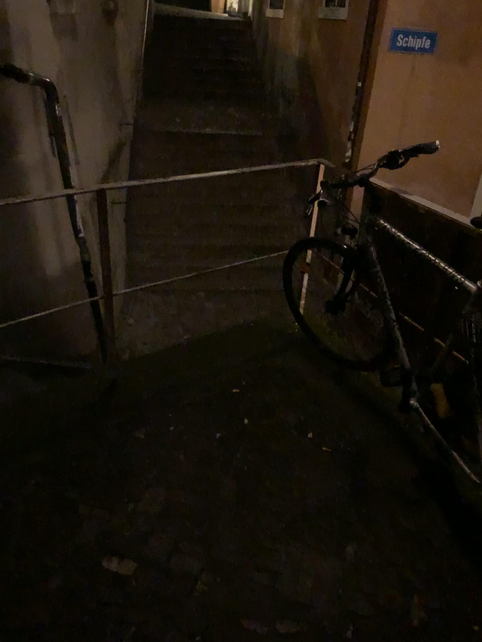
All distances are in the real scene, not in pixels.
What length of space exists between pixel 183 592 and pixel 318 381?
1252 mm

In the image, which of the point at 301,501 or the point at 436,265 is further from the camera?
the point at 301,501

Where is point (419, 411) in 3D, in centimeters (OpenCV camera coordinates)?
(62, 34, 185)

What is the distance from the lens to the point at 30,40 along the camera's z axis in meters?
3.36

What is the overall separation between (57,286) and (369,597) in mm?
3082

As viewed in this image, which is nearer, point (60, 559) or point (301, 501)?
point (60, 559)

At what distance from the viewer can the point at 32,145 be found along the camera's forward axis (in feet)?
11.1

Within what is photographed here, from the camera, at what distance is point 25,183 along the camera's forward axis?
3357 mm

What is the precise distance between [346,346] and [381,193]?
0.79m

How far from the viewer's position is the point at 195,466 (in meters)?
2.00

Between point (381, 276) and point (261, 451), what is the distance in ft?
2.94

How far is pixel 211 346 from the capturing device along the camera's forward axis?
2.79 m

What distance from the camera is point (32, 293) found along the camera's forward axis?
370 centimetres

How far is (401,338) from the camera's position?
6.61 feet

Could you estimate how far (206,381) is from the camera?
2.50m

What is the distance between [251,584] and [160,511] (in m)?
0.39

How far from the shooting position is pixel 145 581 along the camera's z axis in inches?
61.6

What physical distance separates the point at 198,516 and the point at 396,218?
1.37m

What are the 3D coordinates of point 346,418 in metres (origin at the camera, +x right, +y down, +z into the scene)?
(0.46, 0.45, 2.32)

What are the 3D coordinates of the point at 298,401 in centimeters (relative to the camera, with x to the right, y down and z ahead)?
(26, 39, 240)
